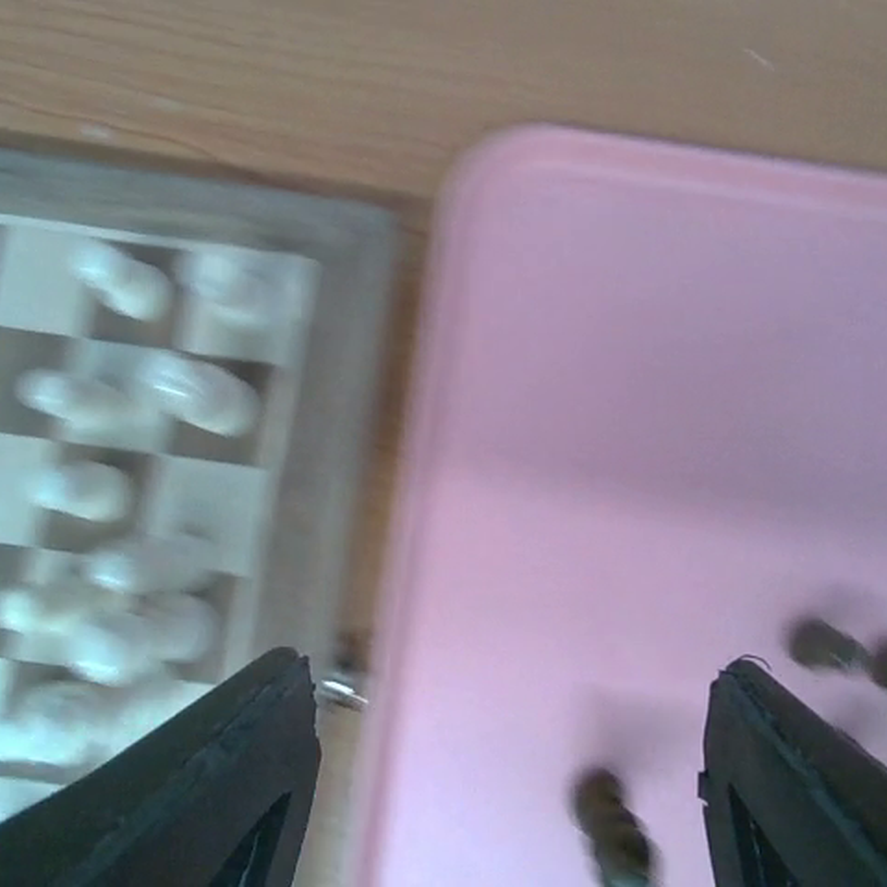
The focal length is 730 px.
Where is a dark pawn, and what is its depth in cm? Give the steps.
Pixel: (621, 850)
Opposite edges: (590, 840), (638, 821)
Span in pixels = √((638 - 590)² + (840 - 821)²) = 52 px
Actual span ≈ 1.3 cm
Depth = focal length · actual span / span in pixels = 730 · 1.3 / 52 = 18.2 cm
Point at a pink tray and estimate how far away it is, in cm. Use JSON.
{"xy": [736, 396], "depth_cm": 24.0}
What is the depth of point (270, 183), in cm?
24.4
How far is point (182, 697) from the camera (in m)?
0.198
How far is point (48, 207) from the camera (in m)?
0.215
